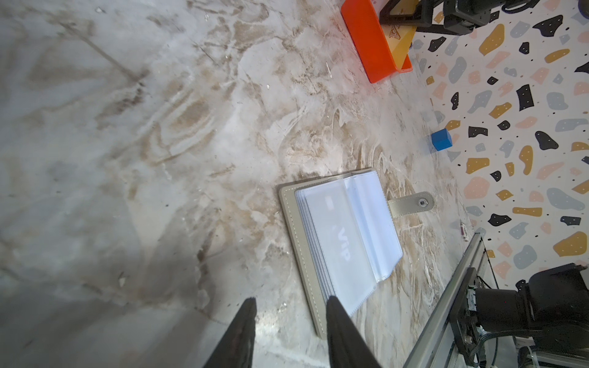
Input: Which object lies further away from the lens, the blue cube seen at 441,139 or pixel 287,49?
Output: blue cube seen at 441,139
Input: Say which is nearer to the lens: the grey card holder seen at 340,242 or pixel 194,268.
Output: pixel 194,268
Input: Between pixel 72,218 and the blue cube seen at 441,139, what's the distance, in cm?
Output: 58.8
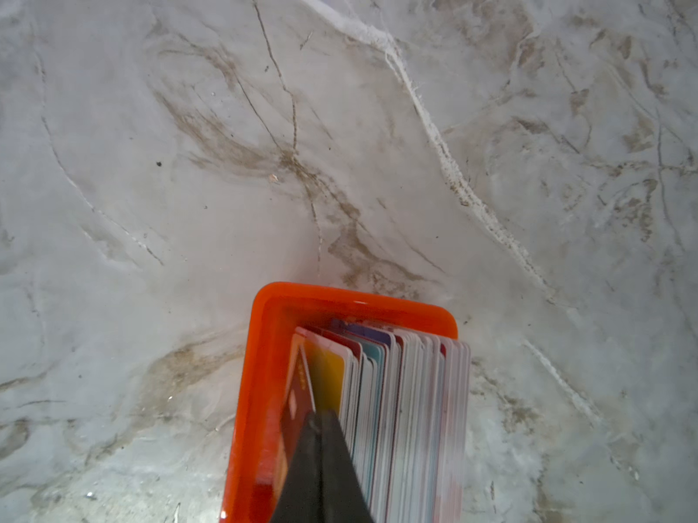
Input: Which object lies further away from the lens, pixel 448,217 or pixel 129,235?
Output: pixel 448,217
Input: Say which is nearer to the lens: pixel 130,318 or pixel 620,327.
Output: pixel 130,318
Input: Between pixel 129,235 and pixel 448,217, what's the distance, in cm?
Output: 18.8
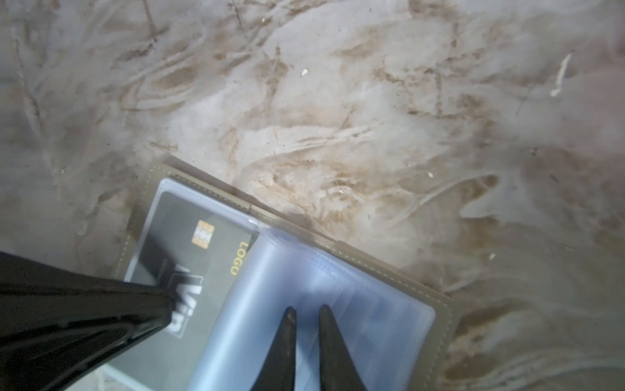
Input: Which object lies further away from the lens, pixel 382,344 or pixel 105,68?
Output: pixel 105,68
Input: Say which is nearer to the lens: pixel 445,73 or pixel 289,360.
Output: pixel 289,360
Input: Between the arched pale blue pocket leaf seen at 257,288 and pixel 445,73, what's the distance, in cm?
Output: 12.5
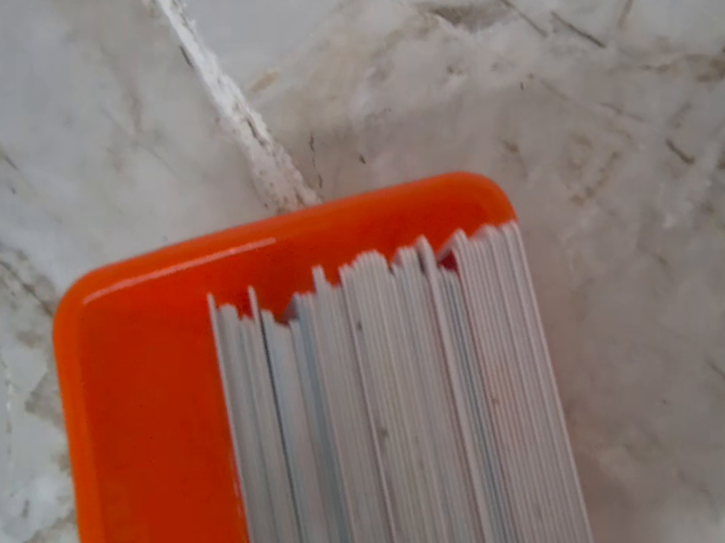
Input: Between pixel 373,92 and pixel 393,107, what's the distance, in cm?
Output: 0.7
